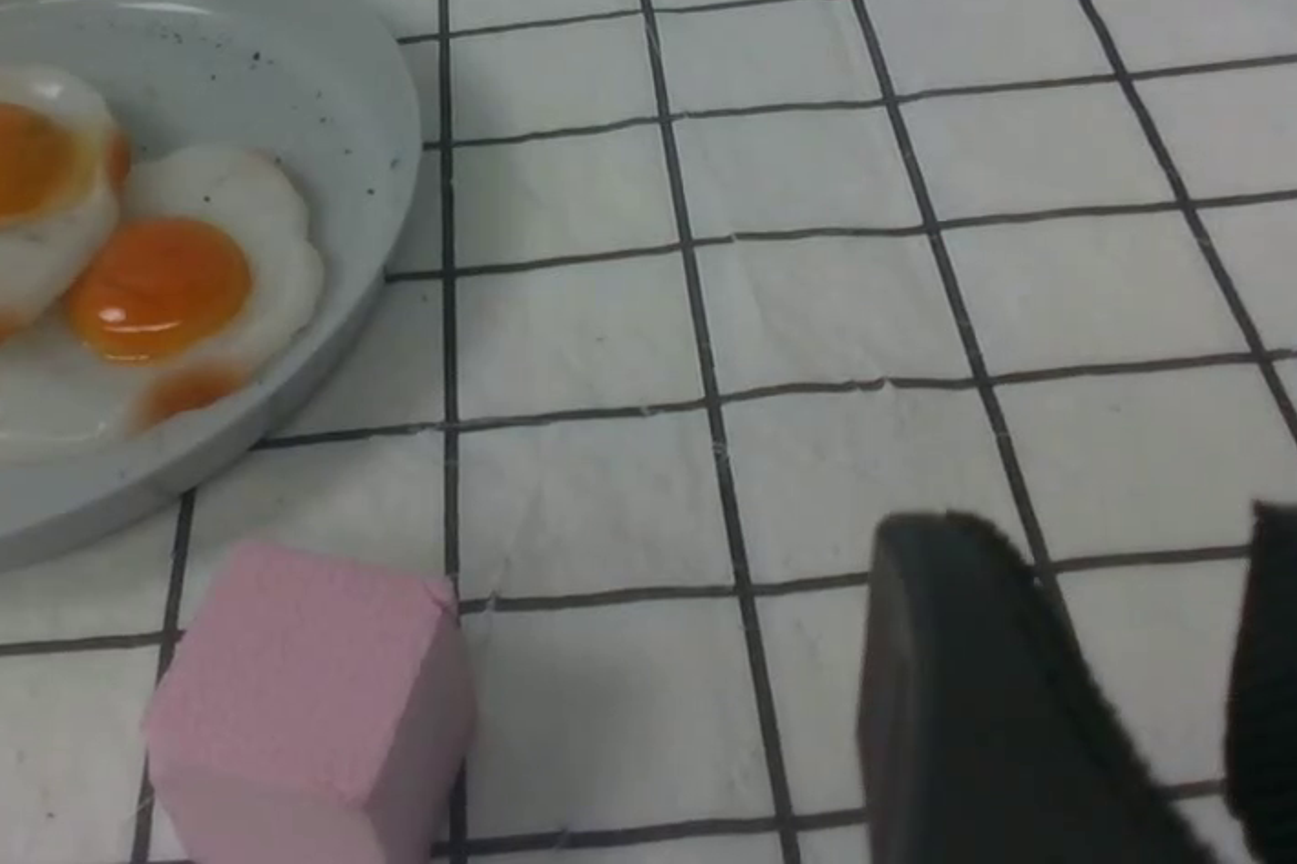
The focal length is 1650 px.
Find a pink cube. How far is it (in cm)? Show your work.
Location: (313, 691)
Edge pixels: (152, 701), (474, 701)
Span in the image = 474 - 152 = 322 px
Actual span: about 4.7 cm
Distance from the camera = focal length * actual span / span in the image = 1650 * 4.7 / 322 = 24.1 cm
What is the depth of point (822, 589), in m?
0.27
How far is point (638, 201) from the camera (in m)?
0.34
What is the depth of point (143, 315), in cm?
31.6
